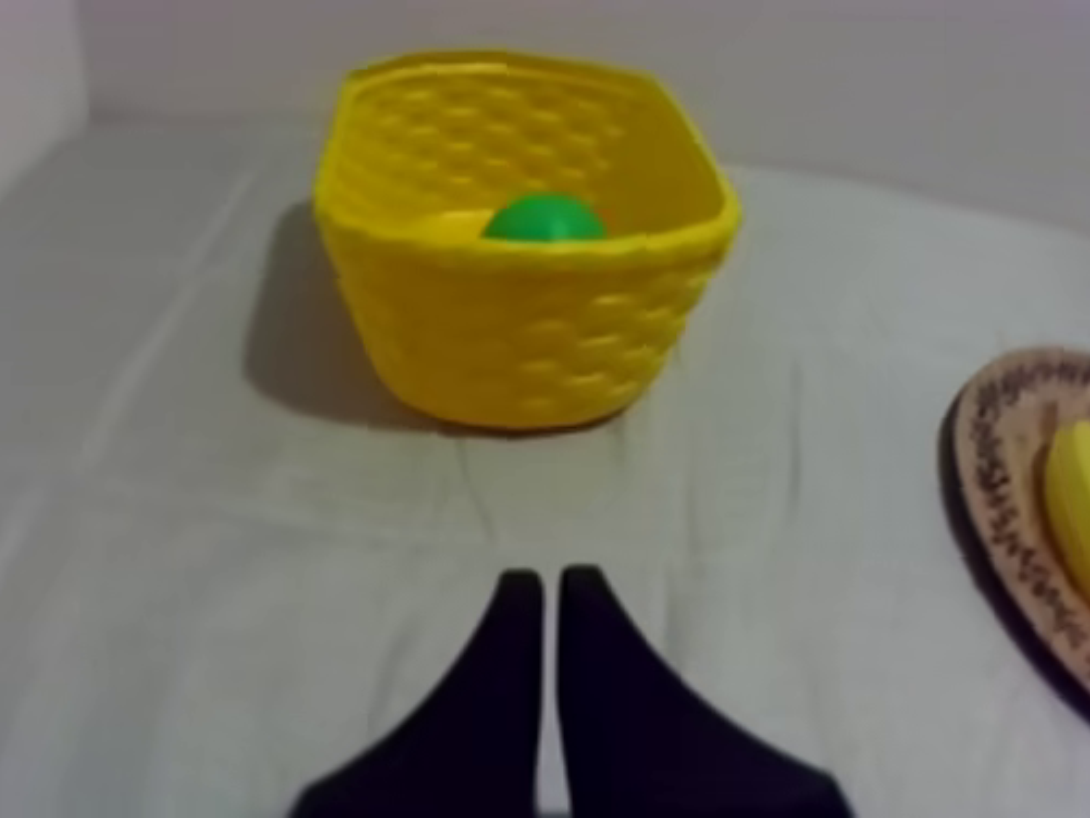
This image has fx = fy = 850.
### width of the yellow basket at (529, 327)? Give it in inches. Format: JSON
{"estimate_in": 6.9}

### As seen in the photo, which lies farther from the camera: the green pear at (542, 216) or the round wooden board at (1030, 590)? Format: JSON
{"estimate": "green pear"}

### What is the distance between the camera and the yellow basket at (529, 327)? Give it in inches. Format: JSON
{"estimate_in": 13.9}

